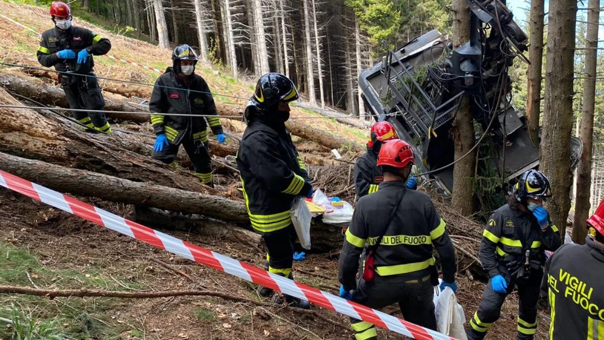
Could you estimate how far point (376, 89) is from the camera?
25.3ft

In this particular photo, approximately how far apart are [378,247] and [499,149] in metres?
4.26

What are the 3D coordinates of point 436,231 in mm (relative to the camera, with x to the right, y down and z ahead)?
(891, 404, 2699)

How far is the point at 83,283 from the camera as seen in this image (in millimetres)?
2848

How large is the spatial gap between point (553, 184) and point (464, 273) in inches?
58.4

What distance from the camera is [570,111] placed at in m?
4.68

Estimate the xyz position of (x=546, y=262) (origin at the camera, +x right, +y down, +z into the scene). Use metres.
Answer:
(1.39, 0.52, 2.32)

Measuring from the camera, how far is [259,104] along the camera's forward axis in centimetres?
311

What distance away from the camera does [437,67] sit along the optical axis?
5.77 meters

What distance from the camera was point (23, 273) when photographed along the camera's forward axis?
2.76m

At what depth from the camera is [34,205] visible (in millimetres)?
3832

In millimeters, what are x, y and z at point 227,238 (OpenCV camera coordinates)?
(-794, 728, 4359)

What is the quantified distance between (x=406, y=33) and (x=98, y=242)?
28.7 meters

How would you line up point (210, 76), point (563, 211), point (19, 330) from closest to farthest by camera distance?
point (19, 330) < point (563, 211) < point (210, 76)

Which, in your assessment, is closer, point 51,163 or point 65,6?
point 51,163

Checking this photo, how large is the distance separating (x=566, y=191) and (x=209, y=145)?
5385 mm

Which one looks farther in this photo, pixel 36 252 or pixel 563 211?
pixel 563 211

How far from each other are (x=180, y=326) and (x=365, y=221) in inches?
55.7

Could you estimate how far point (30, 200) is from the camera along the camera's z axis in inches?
153

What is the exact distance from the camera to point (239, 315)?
302 cm

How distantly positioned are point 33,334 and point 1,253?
3.51 feet

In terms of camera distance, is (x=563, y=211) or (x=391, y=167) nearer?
(x=391, y=167)

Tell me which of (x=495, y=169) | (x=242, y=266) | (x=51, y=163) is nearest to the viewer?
(x=242, y=266)
